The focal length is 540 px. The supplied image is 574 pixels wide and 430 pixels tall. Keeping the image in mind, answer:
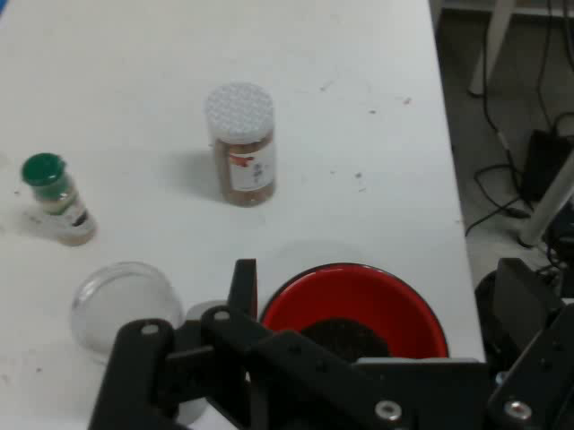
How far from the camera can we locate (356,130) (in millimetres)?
632

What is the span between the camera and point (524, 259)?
3.676 ft

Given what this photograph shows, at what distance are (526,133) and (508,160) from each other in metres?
0.100

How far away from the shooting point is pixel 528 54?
1.452 metres

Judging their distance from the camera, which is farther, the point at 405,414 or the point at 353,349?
the point at 353,349

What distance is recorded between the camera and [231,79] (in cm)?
67.7

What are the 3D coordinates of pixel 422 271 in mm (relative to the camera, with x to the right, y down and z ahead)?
(132, 57, 532)

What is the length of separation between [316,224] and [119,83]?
311mm

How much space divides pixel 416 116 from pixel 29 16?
1.750 feet

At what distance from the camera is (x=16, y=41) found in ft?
2.340

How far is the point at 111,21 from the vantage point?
0.735 meters

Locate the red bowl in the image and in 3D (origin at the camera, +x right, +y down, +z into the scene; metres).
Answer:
(360, 300), at (0.064, 0.077, 0.484)

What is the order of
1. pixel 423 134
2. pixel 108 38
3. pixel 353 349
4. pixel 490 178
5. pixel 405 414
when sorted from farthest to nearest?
pixel 490 178
pixel 108 38
pixel 423 134
pixel 353 349
pixel 405 414

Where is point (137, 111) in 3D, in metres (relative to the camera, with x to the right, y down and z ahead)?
(-0.178, -0.122, 0.645)

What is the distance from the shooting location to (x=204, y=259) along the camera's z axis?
0.538 metres

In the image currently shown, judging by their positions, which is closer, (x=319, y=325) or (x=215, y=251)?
(x=319, y=325)

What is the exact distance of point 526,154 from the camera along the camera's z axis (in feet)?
4.154

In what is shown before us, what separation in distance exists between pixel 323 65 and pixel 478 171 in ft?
2.250
